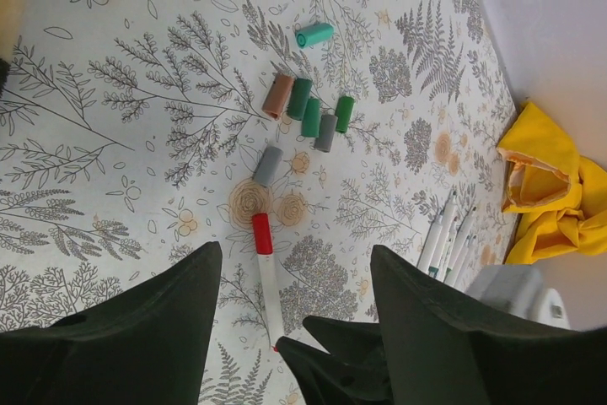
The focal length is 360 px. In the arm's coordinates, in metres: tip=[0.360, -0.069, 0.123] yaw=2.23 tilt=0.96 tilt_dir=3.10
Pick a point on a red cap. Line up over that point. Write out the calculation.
Red cap: at (260, 221)
Going straight down, the gripper lands at: (176, 209)
Offset right in the image ≈ 0.061 m
Offset up in the image ≈ -0.017 m
Image right, in the arm's axes = (cos(yaw), sin(yaw)) = (cos(2.23), sin(2.23)) = (-0.612, 0.790)
Image up, in the arm's axes = (-sin(yaw), cos(yaw)) = (-0.790, -0.612)
Move = offset right × image right + offset up × image up = 0.061 × (-0.612, 0.790) + (-0.017) × (-0.790, -0.612) = (-0.024, 0.059) m
Goal = tip + move = (0.360, -0.069) + (-0.024, 0.059) = (0.336, -0.010) m
Distance to move = √((-0.024)² + 0.059²) = 0.064 m
Already lined up (within 0.02 m)? 0.064 ≥ 0.02, so no
